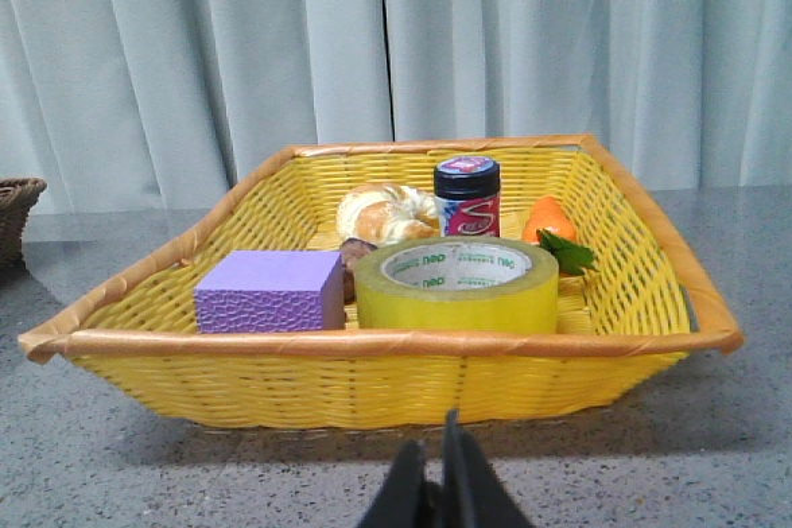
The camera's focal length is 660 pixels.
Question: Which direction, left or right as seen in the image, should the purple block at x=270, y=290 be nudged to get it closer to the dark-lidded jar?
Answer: right

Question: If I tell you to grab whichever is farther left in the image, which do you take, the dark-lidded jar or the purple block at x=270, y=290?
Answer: the purple block

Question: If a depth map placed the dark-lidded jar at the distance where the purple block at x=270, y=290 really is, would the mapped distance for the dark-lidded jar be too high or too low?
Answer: too low

